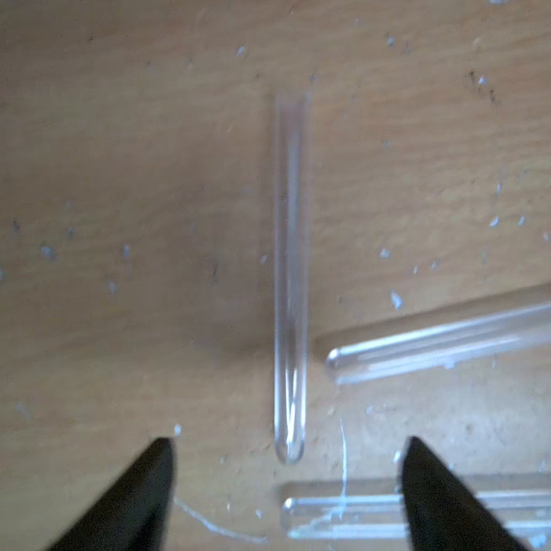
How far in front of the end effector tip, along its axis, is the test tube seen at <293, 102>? The forward offset of the test tube seen at <293, 102> from the gripper's fingertips along the gripper's pointing direction is 9.2cm.
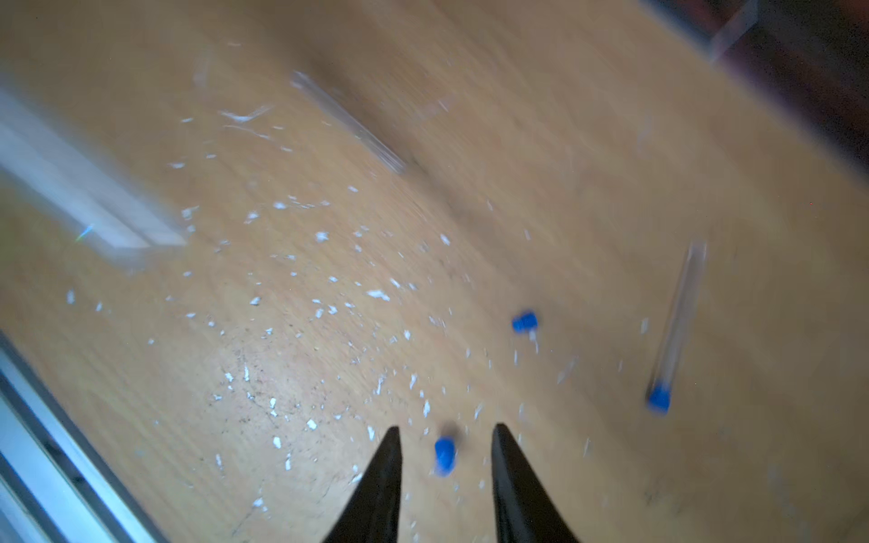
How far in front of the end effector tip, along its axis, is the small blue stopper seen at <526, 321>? The forward offset of the small blue stopper seen at <526, 321> from the gripper's fingertips along the gripper's pointing direction is 16.6cm.
